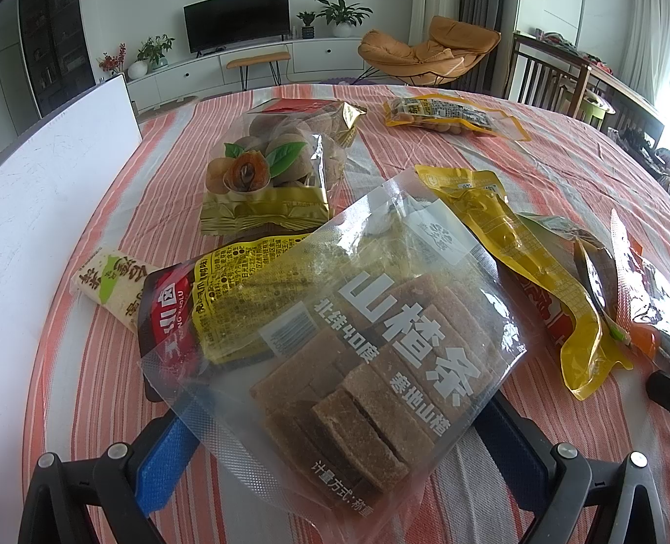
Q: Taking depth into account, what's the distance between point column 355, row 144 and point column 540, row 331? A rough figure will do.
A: Approximately 199 mm
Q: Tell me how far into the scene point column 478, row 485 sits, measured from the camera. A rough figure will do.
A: Approximately 81 mm
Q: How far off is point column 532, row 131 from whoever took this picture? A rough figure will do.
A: Approximately 314 mm
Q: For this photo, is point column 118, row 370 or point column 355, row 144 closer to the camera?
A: Point column 118, row 370
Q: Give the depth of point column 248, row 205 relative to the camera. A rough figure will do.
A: Approximately 149 mm
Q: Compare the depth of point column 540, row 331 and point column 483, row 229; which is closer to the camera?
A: Point column 540, row 331
